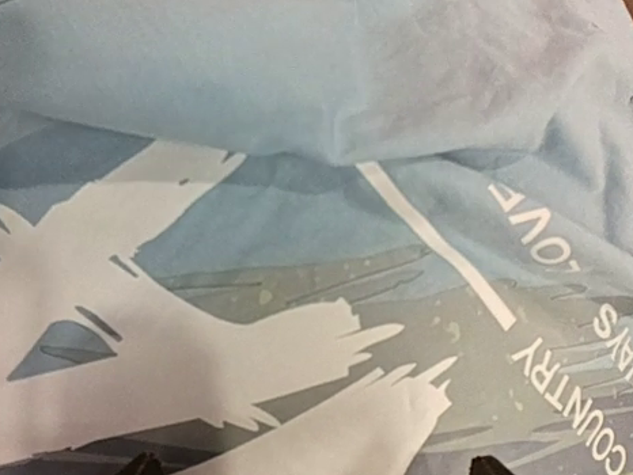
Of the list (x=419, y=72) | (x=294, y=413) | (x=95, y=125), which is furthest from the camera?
(x=419, y=72)

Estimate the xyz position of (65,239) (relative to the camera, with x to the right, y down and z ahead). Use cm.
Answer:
(-6.2, 0.0, 10.2)

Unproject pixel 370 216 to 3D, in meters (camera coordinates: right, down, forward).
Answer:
(0.015, -0.006, 0.125)

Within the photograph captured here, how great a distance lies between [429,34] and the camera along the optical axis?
0.462 feet

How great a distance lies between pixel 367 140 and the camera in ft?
0.362

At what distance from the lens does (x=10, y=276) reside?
96mm

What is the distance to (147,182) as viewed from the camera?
111 mm

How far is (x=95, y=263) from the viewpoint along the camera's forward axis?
4.06 inches

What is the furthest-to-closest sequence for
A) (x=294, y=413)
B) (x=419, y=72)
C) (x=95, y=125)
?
(x=419, y=72) → (x=294, y=413) → (x=95, y=125)

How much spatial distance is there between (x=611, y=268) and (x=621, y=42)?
10.7cm

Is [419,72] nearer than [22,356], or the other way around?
[22,356]

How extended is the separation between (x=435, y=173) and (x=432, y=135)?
10 mm

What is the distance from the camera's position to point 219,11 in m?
0.091

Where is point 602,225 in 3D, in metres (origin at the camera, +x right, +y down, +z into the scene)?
(0.107, -0.005, 0.148)

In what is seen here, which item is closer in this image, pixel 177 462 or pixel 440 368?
pixel 177 462

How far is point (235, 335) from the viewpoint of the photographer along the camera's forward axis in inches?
4.25

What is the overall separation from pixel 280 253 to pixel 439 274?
4.6 cm

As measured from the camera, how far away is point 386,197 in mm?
122

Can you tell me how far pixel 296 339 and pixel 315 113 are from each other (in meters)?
0.055

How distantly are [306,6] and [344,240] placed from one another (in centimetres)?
6.3

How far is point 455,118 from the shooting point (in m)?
0.115

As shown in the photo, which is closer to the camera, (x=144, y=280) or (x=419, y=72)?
(x=144, y=280)

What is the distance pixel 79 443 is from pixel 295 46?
0.108 m
